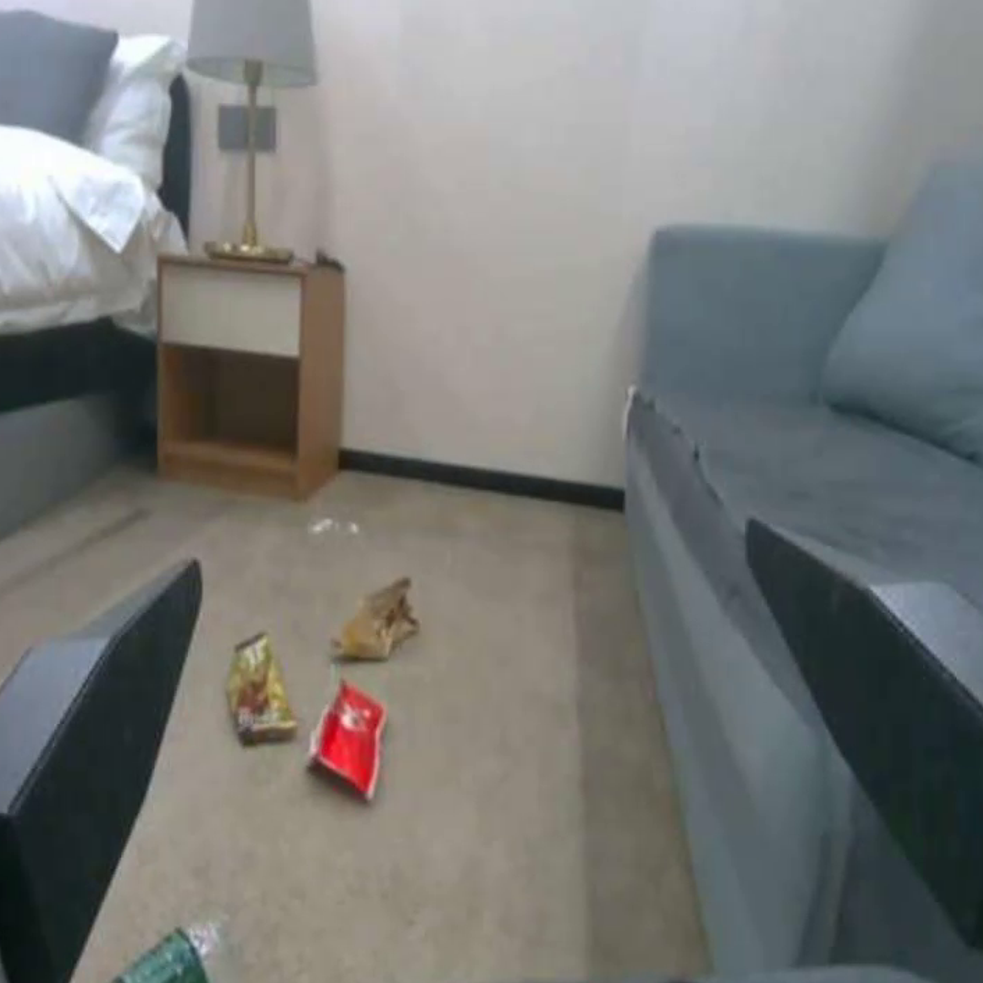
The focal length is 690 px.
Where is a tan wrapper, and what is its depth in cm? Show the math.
Location: (382, 624)
Opposite edges: (360, 603), (397, 645)
Span in pixels = sqrt((397 - 360)^2 + (645 - 603)^2) = 56 px
Physical span: about 8.6 cm
Distance from the camera = focal length * physical span / span in pixels = 690 * 8.6 / 56 = 106.0 cm
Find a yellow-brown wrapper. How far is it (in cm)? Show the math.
Location: (256, 694)
Opposite edges: (229, 700), (283, 684)
Span in pixels = sqrt((283 - 229)^2 + (700 - 684)^2) = 56 px
Physical span: about 7.5 cm
Distance from the camera = focal length * physical span / span in pixels = 690 * 7.5 / 56 = 92.4 cm
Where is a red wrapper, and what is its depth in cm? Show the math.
Location: (345, 742)
Opposite edges: (320, 719), (379, 753)
Span in pixels = sqrt((379 - 320)^2 + (753 - 719)^2) = 68 px
Physical span: about 8.5 cm
Distance from the camera = focal length * physical span / span in pixels = 690 * 8.5 / 68 = 86.2 cm
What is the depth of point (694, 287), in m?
1.64
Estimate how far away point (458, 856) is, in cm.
72.9
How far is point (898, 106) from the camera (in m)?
1.64
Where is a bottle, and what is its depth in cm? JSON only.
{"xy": [192, 947], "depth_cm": 52.0}
